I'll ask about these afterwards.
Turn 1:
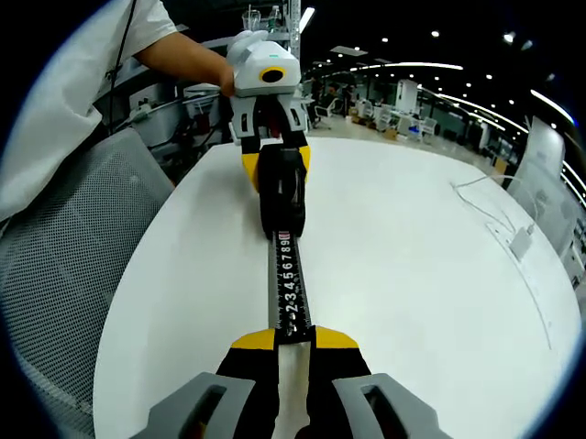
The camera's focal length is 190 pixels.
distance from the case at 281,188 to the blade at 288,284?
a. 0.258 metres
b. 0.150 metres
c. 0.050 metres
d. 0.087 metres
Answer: d
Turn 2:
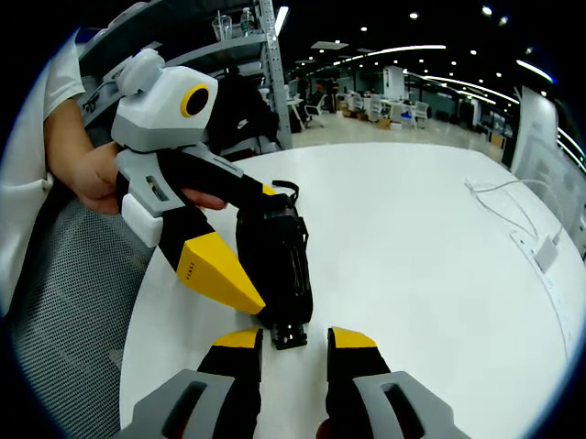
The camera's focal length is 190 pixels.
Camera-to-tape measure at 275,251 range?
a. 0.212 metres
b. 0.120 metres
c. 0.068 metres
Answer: b
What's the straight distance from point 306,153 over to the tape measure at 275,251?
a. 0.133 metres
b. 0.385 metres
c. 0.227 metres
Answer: b
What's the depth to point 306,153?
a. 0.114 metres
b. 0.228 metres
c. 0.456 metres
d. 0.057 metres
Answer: c
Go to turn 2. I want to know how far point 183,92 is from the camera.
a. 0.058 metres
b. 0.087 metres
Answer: b
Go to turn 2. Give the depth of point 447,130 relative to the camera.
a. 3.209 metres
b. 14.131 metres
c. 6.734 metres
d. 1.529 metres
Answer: a
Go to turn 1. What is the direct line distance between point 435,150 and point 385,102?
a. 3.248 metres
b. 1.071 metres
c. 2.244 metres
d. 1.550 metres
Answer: c
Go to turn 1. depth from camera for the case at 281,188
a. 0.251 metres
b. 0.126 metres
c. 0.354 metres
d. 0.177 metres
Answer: d
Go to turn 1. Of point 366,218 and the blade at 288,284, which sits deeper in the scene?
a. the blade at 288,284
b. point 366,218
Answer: b
